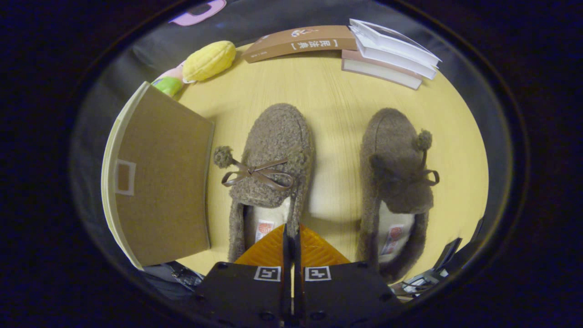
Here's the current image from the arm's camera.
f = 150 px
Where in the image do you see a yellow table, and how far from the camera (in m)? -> (337, 100), 0.208 metres
